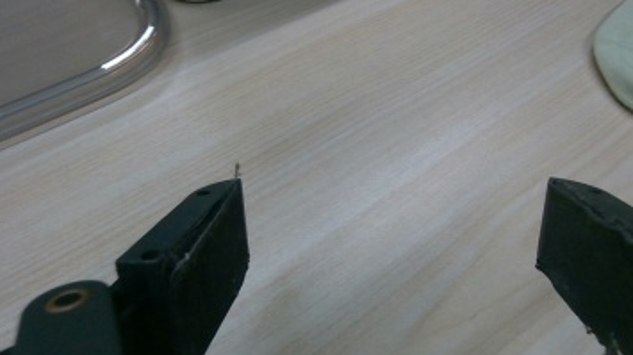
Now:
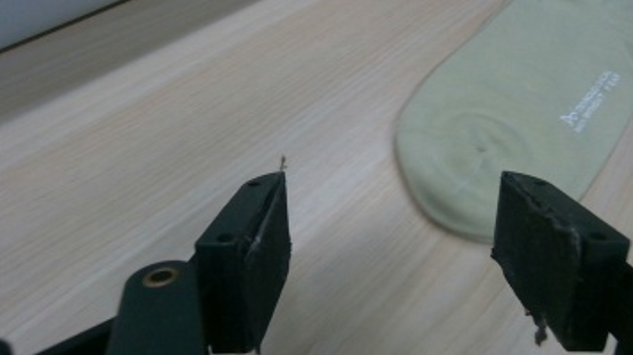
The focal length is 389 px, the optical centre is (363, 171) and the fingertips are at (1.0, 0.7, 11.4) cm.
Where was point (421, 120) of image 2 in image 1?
[616, 36]
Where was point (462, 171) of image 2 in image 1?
out of view
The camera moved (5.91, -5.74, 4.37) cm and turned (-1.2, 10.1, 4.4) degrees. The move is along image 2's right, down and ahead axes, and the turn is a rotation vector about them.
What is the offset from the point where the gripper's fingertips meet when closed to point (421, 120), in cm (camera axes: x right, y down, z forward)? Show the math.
In image 1: (616, 36)
Lens distortion: small
Corrected for the turn = (616, 36) rotated by (1.2, -10.1, -4.4) degrees = (519, 24)
Shift in x = 519 - 421 = 98 px
Pixels from centre = 519 - 363 = 156 px
Depth = (focal length * move right - pixels from centre * move ahead) / shift = (389 * 5.91 - 156 * 4.37) / 98 = (2298.99 - 681.72) / 98 = 1617.27 / 98 = 16.5 cm
Right of the camera = (x - centre x) * depth / focal length = (421 - 363) * 16.5 / 389 = 2.5 cm
Down from the camera = (y - centre y) * depth / focal length = (120 - 171) * 16.5 / 389 = -2.2 cm
From the fingertips = (right, down, depth) - fingertips = (2.5, -2.2, 16.5) - (1.0, 0.7, 11.4) = (1.5, -2.9, 5.1) cm
Between the fingers? no
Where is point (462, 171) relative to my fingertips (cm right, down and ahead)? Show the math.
In image 1: out of view, so can't triangulate
Depth by eye ≈ 15.2 cm
Right of the camera = (x - centre x) * depth / focal length = (462 - 363) * 15.2 / 389 = 3.9 cm
Down from the camera = (y - centre y) * depth / focal length = (171 - 171) * 15.2 / 389 = 0.0 cm
From the fingertips = (right, down, depth) - fingertips = (3.9, 0.0, 15.2) - (1.0, 0.7, 11.4) = (2.9, -0.7, 3.8) cm
Between the fingers? no
